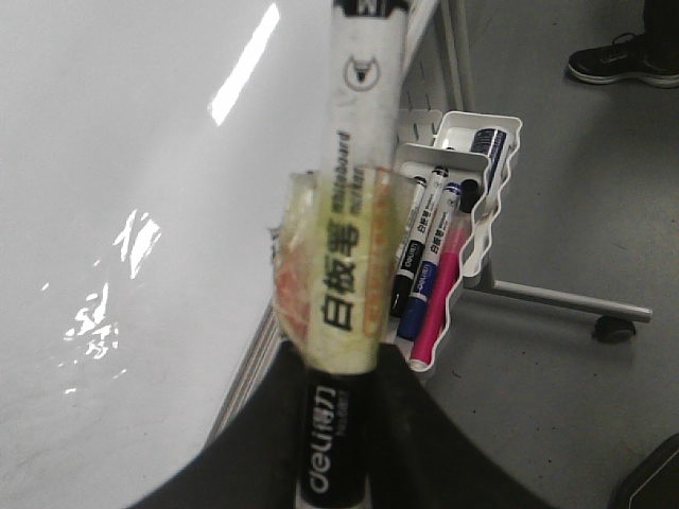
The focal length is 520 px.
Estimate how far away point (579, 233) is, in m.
1.15
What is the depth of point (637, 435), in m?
0.92
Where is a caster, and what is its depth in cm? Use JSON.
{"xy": [607, 328], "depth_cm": 99.8}
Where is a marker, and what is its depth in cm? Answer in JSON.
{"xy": [355, 212], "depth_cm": 9.4}
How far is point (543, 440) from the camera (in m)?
0.95
